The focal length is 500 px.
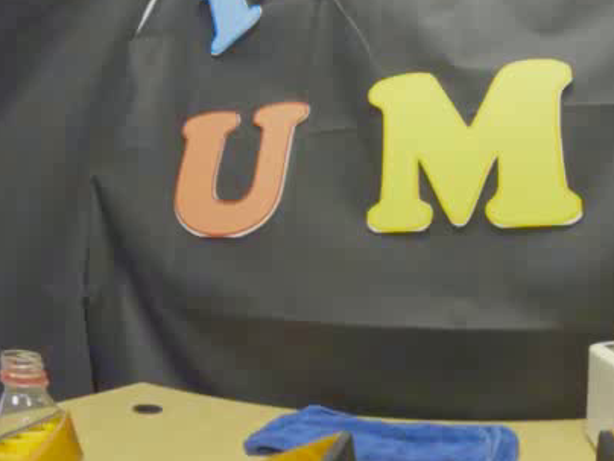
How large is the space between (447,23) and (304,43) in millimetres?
304

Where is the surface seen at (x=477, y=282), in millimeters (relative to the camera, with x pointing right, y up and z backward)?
(255, -90, -689)

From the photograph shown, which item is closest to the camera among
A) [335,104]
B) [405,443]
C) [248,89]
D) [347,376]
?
[405,443]

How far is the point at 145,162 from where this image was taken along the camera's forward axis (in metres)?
1.061

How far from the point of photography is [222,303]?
2.950 feet

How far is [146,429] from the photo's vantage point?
26.19 inches

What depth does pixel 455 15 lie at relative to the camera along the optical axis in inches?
30.28

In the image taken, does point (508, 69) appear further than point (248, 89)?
No

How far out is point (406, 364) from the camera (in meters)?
0.731

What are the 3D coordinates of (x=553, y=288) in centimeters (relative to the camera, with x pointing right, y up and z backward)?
(35.2, -9.9, -62.5)

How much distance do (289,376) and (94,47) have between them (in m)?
1.032

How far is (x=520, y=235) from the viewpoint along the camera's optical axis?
66.2 cm

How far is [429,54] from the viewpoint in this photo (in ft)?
2.551

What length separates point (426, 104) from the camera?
0.769 meters

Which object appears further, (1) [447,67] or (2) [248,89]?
(2) [248,89]

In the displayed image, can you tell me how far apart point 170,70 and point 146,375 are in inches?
30.95

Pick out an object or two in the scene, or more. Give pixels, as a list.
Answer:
- bottle [26,391]

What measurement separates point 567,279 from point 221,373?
2.172 feet
